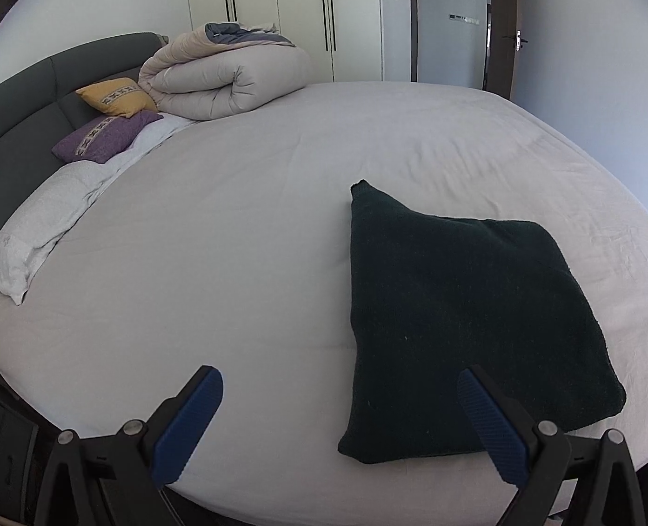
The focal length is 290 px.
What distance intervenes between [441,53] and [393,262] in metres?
2.897

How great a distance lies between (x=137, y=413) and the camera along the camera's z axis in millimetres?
196

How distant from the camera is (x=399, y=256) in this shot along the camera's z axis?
26.9cm

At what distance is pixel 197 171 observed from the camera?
21.95 inches

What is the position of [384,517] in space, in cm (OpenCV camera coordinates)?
(4.0, 17.3, 13.1)

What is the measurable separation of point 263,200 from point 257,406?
1.012 feet

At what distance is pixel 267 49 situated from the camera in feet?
2.923

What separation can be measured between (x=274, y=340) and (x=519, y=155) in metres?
0.628

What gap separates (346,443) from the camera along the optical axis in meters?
0.165

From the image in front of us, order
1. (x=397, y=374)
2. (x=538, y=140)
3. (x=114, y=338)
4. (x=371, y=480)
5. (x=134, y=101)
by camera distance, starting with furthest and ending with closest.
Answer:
(x=134, y=101) → (x=538, y=140) → (x=114, y=338) → (x=397, y=374) → (x=371, y=480)

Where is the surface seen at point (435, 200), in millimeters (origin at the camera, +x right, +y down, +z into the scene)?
(161, -92, 383)

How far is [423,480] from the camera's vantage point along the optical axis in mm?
148

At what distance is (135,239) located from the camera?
39.9cm

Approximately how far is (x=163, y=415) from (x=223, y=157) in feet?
2.061

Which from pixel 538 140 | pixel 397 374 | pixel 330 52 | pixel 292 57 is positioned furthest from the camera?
pixel 330 52

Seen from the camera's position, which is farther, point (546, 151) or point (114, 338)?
point (546, 151)

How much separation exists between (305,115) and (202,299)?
0.697 meters

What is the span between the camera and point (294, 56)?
1.004m

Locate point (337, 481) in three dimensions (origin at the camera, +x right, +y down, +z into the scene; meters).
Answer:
(0.008, 0.154, 0.156)

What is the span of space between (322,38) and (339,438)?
2.473m

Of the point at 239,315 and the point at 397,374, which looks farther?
the point at 239,315

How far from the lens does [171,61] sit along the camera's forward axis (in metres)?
0.820

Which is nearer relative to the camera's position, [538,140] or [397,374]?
[397,374]
